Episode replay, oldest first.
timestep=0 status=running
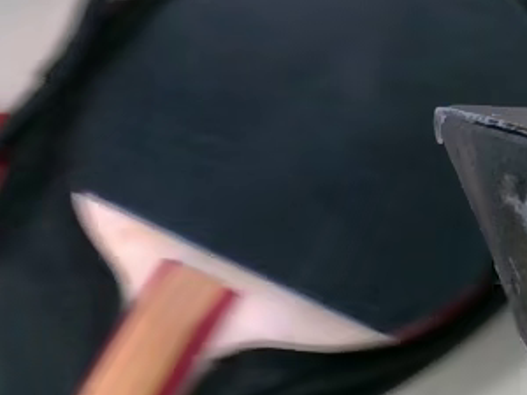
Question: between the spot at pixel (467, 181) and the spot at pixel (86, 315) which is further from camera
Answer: The spot at pixel (86, 315)

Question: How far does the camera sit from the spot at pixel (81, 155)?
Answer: 23.3 centimetres

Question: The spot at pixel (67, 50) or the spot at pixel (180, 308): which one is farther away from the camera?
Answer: The spot at pixel (67, 50)

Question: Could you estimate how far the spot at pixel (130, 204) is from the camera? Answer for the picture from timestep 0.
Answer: 22.3 centimetres

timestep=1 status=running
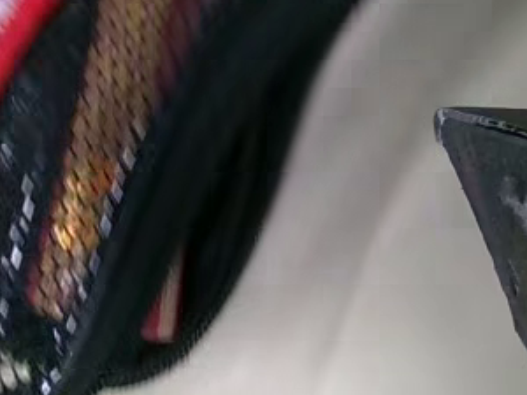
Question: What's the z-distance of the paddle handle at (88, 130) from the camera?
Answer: 14.1 centimetres

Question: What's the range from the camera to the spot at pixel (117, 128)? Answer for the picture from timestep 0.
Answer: 23.8 centimetres

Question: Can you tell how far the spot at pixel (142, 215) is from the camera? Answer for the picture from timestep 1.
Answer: 13.7 centimetres

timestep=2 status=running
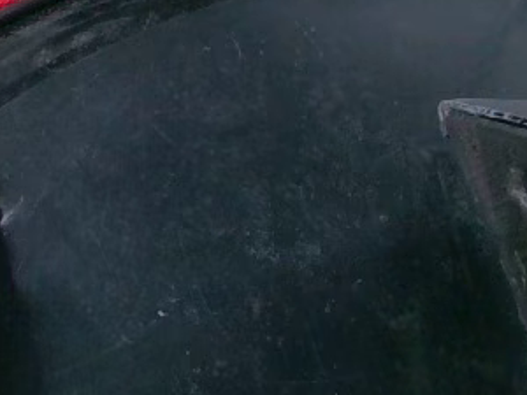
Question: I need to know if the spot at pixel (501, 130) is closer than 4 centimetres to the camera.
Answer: No

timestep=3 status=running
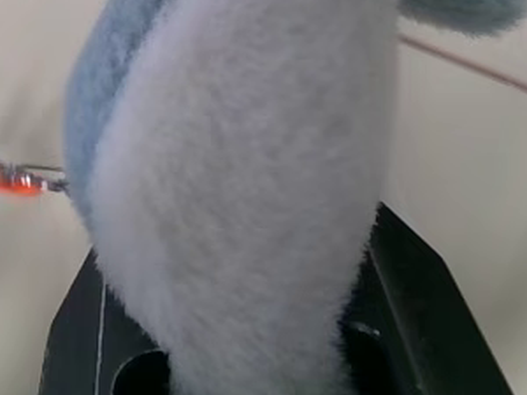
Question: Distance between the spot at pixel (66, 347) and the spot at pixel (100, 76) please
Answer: 2.6 centimetres

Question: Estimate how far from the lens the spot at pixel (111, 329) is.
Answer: 6.6 centimetres

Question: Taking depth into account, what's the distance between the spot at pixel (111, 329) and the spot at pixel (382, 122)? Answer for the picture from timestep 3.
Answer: 3.2 centimetres

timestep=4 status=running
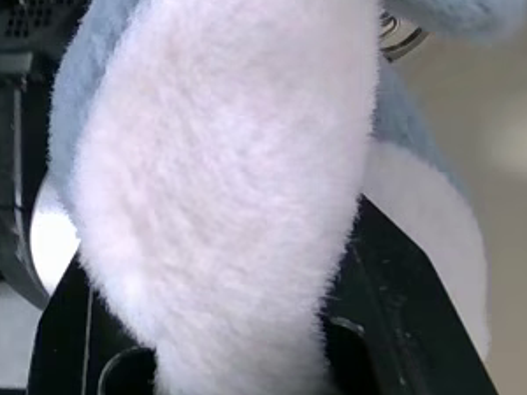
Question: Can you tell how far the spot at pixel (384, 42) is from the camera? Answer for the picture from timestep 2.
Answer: 11.8 centimetres

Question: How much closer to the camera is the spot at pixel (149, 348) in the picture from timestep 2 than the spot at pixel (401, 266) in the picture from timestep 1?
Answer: 3.0 centimetres

